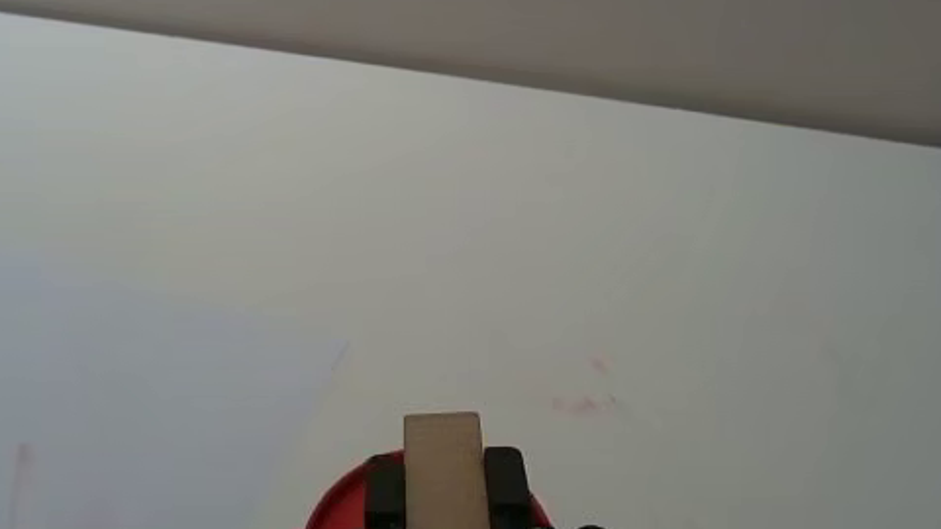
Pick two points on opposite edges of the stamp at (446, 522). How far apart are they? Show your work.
Real size ≈ 1.6 cm
Edge pixels: (407, 524), (489, 521)
Apparent size = √((489 - 407)² + (524 - 521)²) = 82 px
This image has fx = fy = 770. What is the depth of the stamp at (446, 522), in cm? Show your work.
Depth = focal length · real size / apparent size = 770 · 1.6 / 82 = 15.0 cm
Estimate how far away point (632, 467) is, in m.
0.226
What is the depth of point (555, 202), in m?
0.305
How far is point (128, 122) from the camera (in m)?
0.343
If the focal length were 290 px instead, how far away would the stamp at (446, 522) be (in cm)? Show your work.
Depth = focal length · real size / apparent size = 290 · 1.6 / 82 = 5.7 cm
